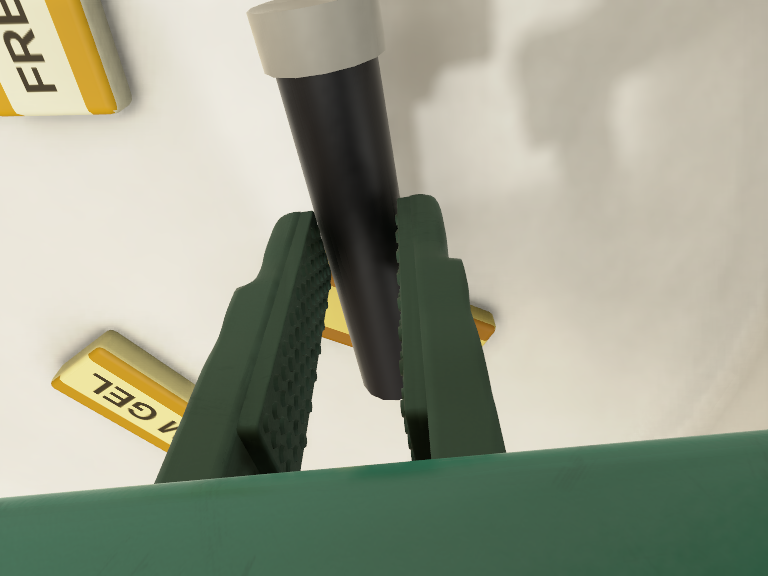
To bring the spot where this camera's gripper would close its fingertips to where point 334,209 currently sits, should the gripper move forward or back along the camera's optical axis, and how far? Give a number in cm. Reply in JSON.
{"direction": "back", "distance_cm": 2.5}

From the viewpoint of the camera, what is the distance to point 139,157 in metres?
0.197

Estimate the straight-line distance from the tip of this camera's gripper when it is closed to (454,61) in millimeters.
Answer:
74

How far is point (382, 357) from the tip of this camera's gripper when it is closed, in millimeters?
46

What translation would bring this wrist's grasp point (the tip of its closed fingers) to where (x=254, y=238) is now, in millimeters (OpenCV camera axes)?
(-54, 0, 76)

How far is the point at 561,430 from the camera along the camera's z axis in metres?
0.307

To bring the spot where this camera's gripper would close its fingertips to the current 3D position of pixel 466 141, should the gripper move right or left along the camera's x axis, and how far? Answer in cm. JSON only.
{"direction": "right", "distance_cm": 3.9}

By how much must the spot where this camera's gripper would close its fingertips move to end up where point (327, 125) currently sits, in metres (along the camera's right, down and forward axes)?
(-0.007, -0.013, -0.038)

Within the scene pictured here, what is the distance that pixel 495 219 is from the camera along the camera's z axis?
0.214 meters

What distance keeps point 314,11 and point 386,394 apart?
0.116 m

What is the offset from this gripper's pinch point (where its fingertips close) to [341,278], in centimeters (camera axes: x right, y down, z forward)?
(-0.6, 2.0, -0.8)

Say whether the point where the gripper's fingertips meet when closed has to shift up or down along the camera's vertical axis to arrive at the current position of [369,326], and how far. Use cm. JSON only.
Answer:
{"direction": "down", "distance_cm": 3.4}

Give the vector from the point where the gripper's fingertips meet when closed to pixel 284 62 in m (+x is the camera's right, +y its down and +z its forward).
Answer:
(-0.014, -0.023, -0.047)

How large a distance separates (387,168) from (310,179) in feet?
0.063

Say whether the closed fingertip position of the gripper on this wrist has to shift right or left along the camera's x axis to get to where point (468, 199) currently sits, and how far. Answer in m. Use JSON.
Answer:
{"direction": "right", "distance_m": 0.043}

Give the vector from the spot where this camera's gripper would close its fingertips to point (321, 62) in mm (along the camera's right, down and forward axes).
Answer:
(-7, -23, -49)

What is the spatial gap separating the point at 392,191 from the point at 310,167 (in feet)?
0.071

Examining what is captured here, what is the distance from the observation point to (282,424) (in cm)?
8.1

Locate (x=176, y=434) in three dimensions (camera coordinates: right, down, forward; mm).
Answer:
(-32, 22, 73)

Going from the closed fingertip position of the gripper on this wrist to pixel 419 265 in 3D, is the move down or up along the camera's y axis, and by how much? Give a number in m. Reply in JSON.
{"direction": "down", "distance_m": 0.018}
